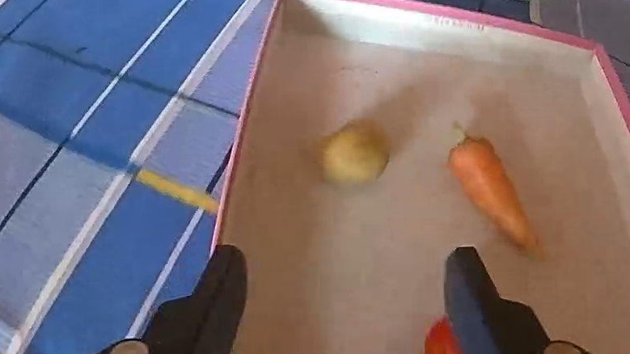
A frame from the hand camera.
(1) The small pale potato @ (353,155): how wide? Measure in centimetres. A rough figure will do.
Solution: 3
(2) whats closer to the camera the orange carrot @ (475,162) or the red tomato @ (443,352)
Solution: red tomato
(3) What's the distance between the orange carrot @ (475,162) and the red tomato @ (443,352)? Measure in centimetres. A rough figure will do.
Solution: 8
